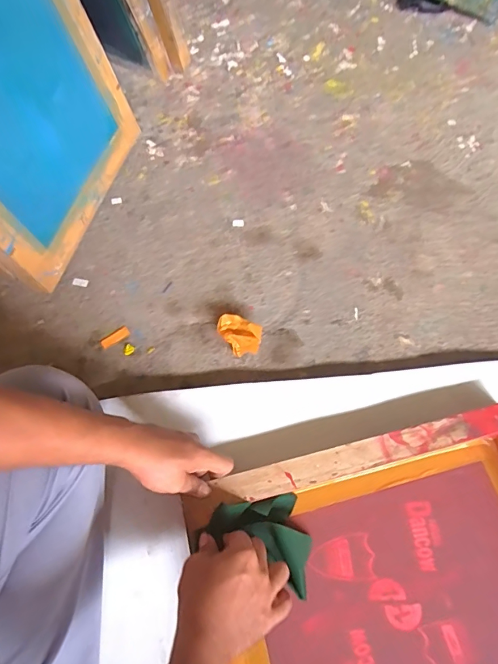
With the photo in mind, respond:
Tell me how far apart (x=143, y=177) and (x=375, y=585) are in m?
0.74

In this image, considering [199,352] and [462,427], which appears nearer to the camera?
[462,427]

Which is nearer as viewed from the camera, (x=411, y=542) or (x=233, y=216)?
(x=411, y=542)

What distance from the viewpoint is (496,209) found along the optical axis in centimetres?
78.9

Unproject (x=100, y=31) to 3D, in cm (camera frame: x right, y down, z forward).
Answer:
(-27.5, -55.6, 79.8)

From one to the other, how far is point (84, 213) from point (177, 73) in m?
0.39

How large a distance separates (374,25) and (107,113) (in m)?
0.67

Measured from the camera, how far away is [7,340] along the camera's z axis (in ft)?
2.18

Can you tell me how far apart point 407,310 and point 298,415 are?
10.26 inches

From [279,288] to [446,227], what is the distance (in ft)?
1.07

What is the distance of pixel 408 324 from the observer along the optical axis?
0.70 m

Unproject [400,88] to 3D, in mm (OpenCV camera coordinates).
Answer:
(314, -506, 896)

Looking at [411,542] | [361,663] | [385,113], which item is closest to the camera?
[361,663]

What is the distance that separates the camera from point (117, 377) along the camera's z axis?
64.0 centimetres

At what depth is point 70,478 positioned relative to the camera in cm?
46.1

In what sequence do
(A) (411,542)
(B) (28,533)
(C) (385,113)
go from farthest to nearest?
(C) (385,113), (A) (411,542), (B) (28,533)

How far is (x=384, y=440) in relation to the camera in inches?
22.40

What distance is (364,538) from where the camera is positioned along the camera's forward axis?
0.55 metres

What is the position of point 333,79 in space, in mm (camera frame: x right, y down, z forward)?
(177, -528, 903)

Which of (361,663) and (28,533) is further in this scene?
(361,663)

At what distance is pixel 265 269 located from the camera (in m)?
0.73

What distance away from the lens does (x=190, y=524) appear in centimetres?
51.2

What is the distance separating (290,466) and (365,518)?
0.398 ft
